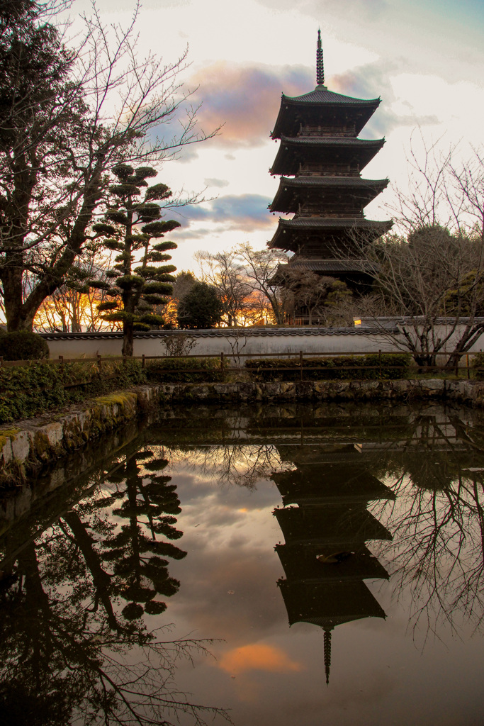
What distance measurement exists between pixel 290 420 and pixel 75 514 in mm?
5419

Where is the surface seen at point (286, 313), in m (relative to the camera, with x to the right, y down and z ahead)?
(2.24, -2.50, 21.50)

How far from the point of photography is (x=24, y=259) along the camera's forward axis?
9.27 meters

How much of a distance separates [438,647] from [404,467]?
2.89 meters

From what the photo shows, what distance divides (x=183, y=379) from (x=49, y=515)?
8.94m

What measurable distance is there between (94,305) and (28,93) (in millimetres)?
21072

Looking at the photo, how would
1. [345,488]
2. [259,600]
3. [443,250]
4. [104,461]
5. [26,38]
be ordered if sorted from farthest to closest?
1. [443,250]
2. [26,38]
3. [104,461]
4. [345,488]
5. [259,600]

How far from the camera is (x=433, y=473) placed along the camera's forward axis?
4.57 m

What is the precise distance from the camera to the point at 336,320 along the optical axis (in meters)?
17.6

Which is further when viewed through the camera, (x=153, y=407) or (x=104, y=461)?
(x=153, y=407)

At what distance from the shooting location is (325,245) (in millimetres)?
20906

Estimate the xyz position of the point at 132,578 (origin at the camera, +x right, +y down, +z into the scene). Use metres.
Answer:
(-0.68, 1.34, 2.67)

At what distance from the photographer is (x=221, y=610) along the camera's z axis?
236 cm

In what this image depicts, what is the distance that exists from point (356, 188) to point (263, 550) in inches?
836

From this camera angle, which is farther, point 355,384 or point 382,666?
point 355,384

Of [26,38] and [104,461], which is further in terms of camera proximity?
[26,38]

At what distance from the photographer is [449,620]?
2242 mm

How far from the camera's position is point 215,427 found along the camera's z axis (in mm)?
7992

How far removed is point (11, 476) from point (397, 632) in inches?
152

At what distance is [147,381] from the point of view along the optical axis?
12.1m

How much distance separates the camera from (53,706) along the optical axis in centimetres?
175

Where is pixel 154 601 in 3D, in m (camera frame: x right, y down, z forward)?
(-0.50, 1.36, 2.45)

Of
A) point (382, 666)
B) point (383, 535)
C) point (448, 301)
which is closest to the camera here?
point (382, 666)
